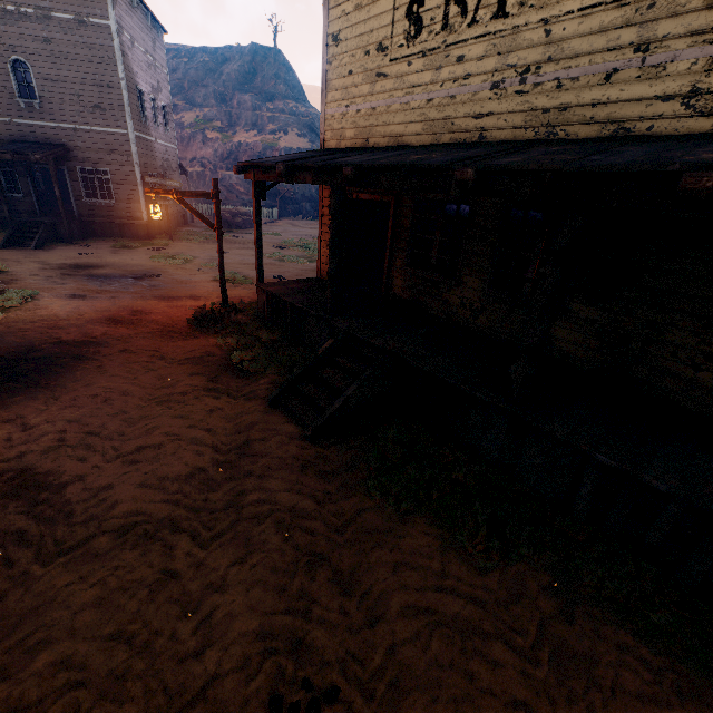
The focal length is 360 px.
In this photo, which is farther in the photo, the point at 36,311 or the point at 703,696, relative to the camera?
the point at 36,311

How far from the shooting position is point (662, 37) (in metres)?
4.14

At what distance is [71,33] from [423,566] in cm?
2353

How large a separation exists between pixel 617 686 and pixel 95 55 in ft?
80.3

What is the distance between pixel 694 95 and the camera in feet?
13.3

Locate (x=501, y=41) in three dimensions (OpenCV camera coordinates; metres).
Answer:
(2.21, -4.79, 5.43)

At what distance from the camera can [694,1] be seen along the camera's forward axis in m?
3.90

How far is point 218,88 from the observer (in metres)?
48.8

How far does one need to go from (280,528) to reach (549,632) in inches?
106

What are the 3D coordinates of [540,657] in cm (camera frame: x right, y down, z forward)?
(152, 249, 295)

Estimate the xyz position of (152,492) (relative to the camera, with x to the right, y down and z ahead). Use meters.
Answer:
(-2.40, 1.60, 4.19)

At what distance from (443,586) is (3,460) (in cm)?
546

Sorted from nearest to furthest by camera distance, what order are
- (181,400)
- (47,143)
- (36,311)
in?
(181,400)
(36,311)
(47,143)

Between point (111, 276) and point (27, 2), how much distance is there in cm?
1287

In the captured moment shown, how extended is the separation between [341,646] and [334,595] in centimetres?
41

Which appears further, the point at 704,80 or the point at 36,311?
the point at 36,311

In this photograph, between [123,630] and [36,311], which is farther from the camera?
[36,311]

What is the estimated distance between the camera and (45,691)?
2541 millimetres

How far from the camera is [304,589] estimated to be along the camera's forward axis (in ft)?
10.9

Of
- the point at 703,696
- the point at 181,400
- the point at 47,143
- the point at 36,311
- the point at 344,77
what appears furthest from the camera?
the point at 47,143

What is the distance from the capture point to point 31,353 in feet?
23.1

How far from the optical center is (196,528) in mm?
3805

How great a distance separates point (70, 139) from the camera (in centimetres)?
1673
